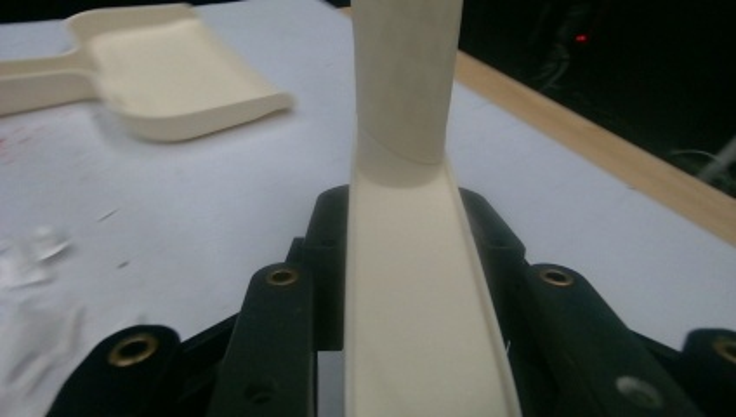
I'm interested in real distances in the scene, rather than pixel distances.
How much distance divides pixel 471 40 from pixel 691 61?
71.9 centimetres

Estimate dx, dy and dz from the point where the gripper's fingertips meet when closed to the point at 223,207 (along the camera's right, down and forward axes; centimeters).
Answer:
(-8.1, -0.9, 7.6)

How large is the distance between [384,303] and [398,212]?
26 mm

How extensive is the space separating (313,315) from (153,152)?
0.191 meters

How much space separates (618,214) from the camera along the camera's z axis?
8.77 inches

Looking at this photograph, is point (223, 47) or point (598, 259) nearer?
point (598, 259)

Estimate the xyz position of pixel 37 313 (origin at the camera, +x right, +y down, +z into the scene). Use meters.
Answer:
(-0.123, 0.039, 0.140)

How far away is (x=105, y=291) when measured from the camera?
0.149 meters

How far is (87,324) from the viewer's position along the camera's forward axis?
0.456 feet

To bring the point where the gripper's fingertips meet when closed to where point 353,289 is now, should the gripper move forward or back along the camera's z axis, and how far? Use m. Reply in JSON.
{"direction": "back", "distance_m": 0.037}

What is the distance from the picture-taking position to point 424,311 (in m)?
0.072

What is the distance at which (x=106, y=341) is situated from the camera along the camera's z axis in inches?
2.38

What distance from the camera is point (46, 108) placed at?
22.6 cm

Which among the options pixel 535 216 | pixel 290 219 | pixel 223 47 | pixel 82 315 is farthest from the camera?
pixel 223 47

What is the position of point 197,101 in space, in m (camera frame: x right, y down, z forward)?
(-0.112, -0.071, 0.248)

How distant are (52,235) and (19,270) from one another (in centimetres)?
1.9

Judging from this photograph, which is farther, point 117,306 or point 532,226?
point 532,226

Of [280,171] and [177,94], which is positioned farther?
[177,94]

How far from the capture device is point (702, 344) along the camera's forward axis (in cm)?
6.0

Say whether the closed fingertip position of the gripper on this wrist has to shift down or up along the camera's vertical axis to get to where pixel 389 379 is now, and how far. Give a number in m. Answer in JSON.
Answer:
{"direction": "down", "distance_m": 0.020}

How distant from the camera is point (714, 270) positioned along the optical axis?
0.653 ft

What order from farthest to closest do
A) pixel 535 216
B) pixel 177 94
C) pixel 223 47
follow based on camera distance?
1. pixel 223 47
2. pixel 177 94
3. pixel 535 216

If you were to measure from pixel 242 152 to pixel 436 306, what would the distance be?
0.179 metres

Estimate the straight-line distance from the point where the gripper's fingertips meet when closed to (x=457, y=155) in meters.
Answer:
0.148

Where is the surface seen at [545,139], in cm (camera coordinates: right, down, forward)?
(13.0, -5.1, 27.2)

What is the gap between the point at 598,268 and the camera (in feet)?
0.625

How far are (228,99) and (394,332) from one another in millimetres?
232
